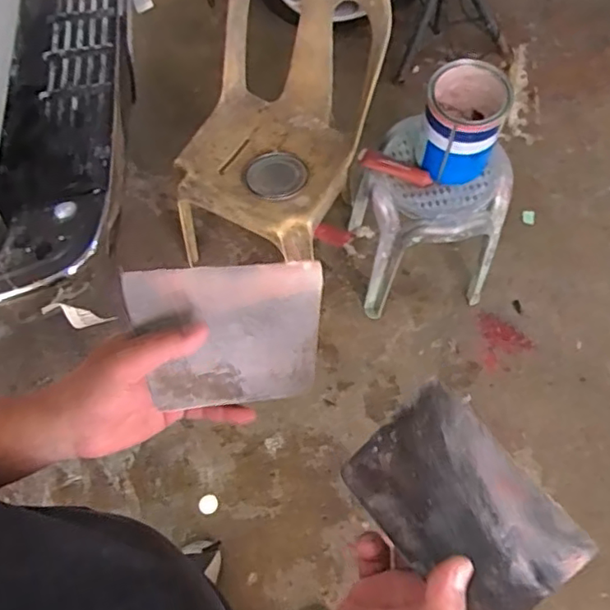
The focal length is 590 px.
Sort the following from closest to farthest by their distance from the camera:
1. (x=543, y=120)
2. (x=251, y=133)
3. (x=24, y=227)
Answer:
(x=24, y=227)
(x=251, y=133)
(x=543, y=120)

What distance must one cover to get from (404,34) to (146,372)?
1.96 meters

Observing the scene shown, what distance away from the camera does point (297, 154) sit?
1.48 meters

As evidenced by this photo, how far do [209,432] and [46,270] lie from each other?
84.9 cm

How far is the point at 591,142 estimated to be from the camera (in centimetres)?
185.2

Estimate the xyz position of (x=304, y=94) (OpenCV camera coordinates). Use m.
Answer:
(-0.001, -0.534, 1.493)

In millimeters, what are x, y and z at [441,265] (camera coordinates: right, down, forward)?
(407, -117, 1755)

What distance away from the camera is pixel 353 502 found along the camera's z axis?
56.22 inches

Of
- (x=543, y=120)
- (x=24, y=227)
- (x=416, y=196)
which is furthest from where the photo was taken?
(x=543, y=120)

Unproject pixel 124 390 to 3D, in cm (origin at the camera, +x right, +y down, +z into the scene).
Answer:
(-11.9, 5.6, 38.7)

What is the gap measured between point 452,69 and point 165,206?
976mm

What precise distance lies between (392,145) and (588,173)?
887mm

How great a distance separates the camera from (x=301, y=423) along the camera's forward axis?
1558mm

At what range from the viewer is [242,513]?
1479mm

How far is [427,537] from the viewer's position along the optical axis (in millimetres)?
353

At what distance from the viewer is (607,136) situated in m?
1.99

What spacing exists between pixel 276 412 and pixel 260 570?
0.38 metres

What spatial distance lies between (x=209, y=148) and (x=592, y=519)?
129.8 centimetres

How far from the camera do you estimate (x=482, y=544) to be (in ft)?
1.16

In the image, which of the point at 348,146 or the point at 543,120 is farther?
the point at 543,120

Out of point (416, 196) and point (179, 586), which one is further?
point (416, 196)

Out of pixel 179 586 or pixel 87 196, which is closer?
pixel 179 586

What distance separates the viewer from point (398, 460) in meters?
0.38
